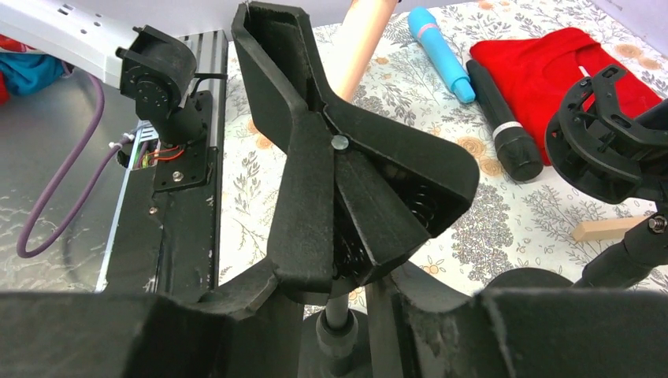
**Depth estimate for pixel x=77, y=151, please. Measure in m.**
In this image, the depth of pixel x=77, y=151 is roughly 0.503 metres.

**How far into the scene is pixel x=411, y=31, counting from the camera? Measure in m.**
From the lens, pixel x=411, y=31 is about 0.604 metres away.

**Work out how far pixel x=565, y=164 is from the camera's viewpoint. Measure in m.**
The estimated depth of pixel x=565, y=164 from the camera is 0.211 metres.

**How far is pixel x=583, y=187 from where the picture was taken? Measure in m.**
The depth of pixel x=583, y=187 is 0.205 metres.

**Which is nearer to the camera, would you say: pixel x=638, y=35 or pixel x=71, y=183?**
In the depth comparison of pixel x=638, y=35 and pixel x=71, y=183, the closer one is pixel x=71, y=183.

